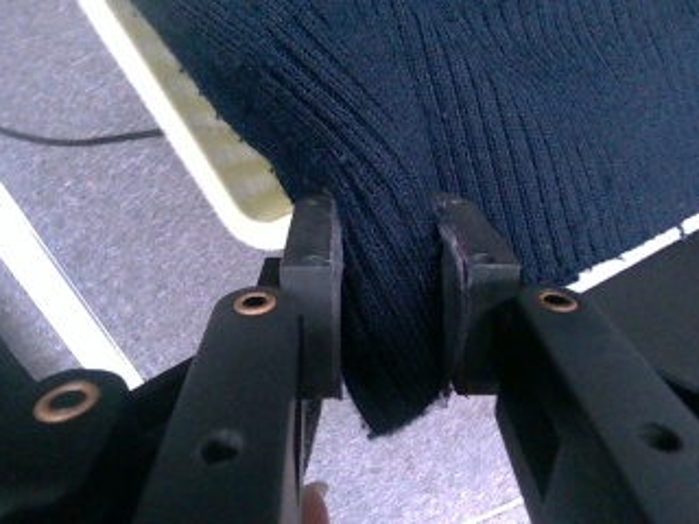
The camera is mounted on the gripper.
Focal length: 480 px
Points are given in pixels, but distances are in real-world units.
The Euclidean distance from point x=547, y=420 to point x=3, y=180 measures 1121mm.
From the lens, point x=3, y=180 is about 923mm away.
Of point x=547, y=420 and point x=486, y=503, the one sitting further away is point x=486, y=503.
